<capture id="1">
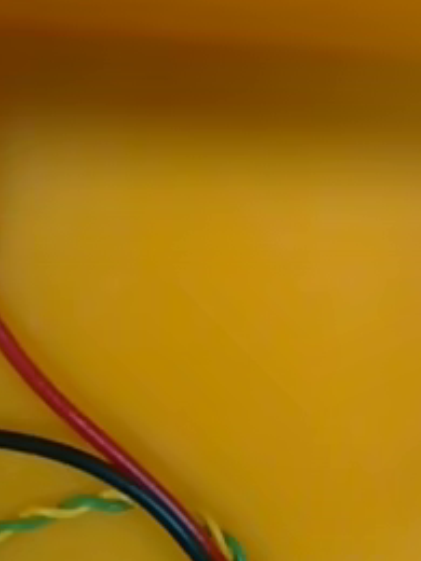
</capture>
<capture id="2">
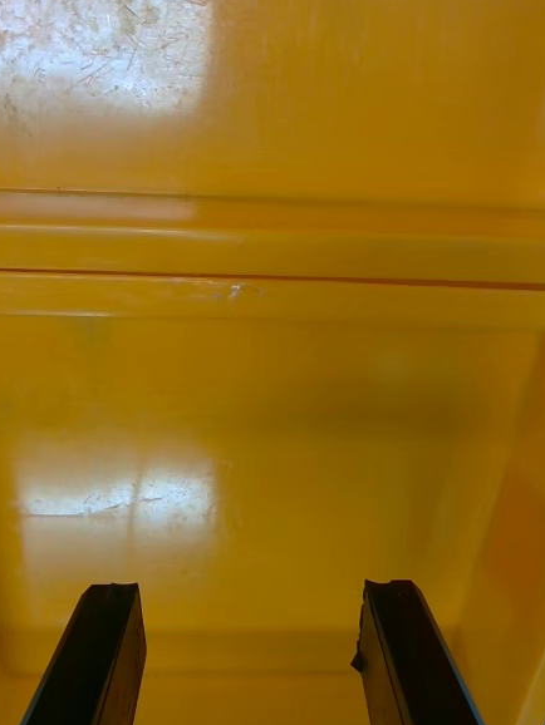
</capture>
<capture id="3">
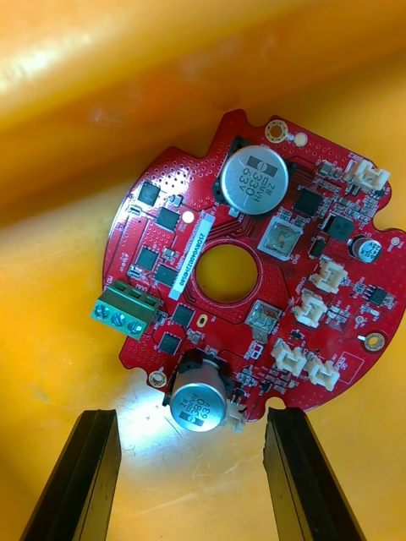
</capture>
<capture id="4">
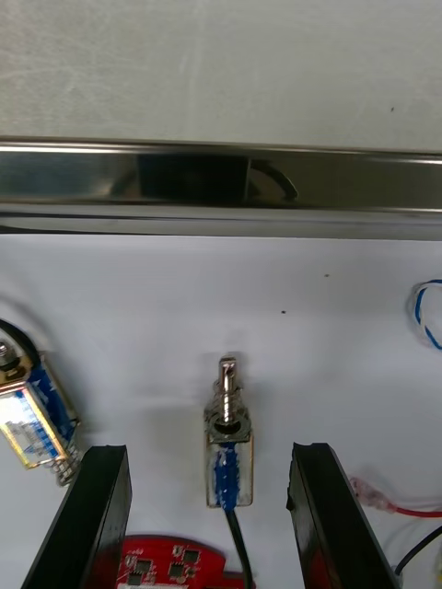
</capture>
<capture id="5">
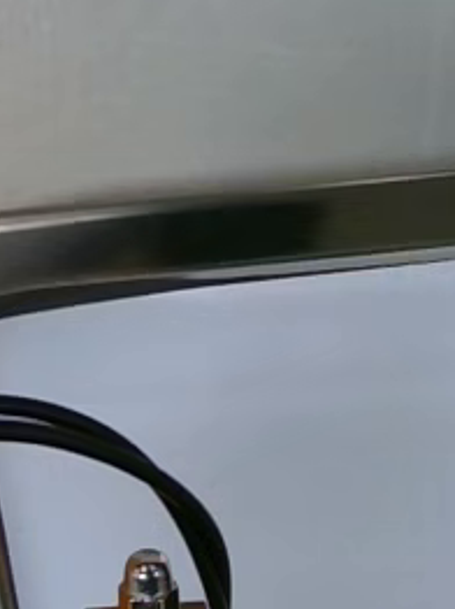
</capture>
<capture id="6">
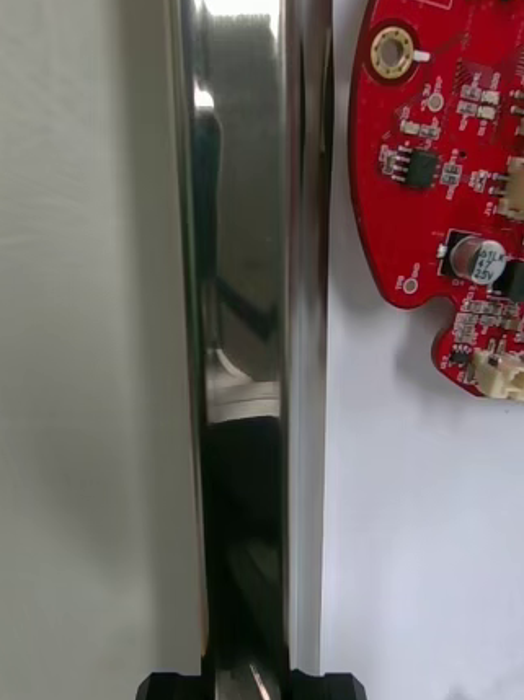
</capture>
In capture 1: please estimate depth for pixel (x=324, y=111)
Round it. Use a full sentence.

The estimated depth of pixel (x=324, y=111) from the camera is 8cm.

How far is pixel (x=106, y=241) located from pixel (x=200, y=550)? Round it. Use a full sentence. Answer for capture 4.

Pixel (x=106, y=241) and pixel (x=200, y=550) are 13cm apart.

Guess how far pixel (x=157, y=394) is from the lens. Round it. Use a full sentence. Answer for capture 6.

Pixel (x=157, y=394) appears at a camera distance of 11cm.

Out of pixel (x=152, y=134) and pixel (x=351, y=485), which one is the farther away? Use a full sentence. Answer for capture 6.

Of pixel (x=152, y=134) and pixel (x=351, y=485), the one sitting further away is pixel (x=351, y=485).

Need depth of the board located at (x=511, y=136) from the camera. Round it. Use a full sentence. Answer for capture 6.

Looking through the camera, the board located at (x=511, y=136) is about 11cm away.

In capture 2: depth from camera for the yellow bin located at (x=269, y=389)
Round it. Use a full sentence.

The camera sees the yellow bin located at (x=269, y=389) at a depth of 25cm.

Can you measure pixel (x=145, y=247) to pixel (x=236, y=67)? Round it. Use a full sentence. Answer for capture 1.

The straight-line distance between pixel (x=145, y=247) and pixel (x=236, y=67) is 2cm.

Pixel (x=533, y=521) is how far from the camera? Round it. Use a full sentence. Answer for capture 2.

Pixel (x=533, y=521) is at a depth of 26cm.

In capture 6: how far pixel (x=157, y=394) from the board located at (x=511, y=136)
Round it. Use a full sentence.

The actual distance between pixel (x=157, y=394) and the board located at (x=511, y=136) is close to 7cm.

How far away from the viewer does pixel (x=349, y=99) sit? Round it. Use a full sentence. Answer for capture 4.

Pixel (x=349, y=99) sits 9cm from the camera.

